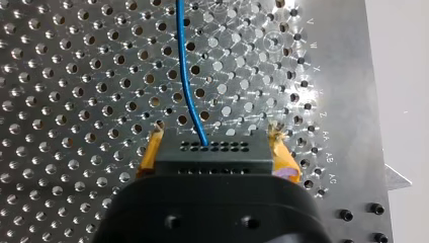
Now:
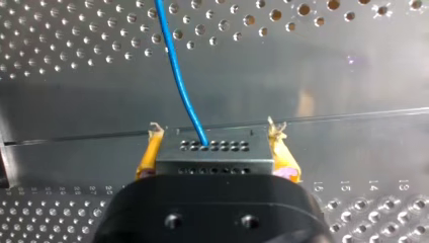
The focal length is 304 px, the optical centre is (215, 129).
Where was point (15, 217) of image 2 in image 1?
out of view
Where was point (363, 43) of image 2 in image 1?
out of view
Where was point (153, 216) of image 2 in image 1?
on the gripper
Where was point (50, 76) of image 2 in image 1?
out of view
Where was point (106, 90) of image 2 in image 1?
out of view
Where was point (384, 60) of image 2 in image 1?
out of view
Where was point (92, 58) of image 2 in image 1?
out of view
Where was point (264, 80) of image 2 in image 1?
out of view
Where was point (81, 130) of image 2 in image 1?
out of view
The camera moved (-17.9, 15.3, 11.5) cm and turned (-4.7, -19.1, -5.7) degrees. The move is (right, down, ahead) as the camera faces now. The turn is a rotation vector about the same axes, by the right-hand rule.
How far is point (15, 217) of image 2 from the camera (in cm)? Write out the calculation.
Same point in image 1: out of view, so can't triangulate
Depth by eye: about 35.7 cm
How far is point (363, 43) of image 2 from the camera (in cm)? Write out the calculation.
Same point in image 1: out of view, so can't triangulate
Depth by eye: about 23.1 cm
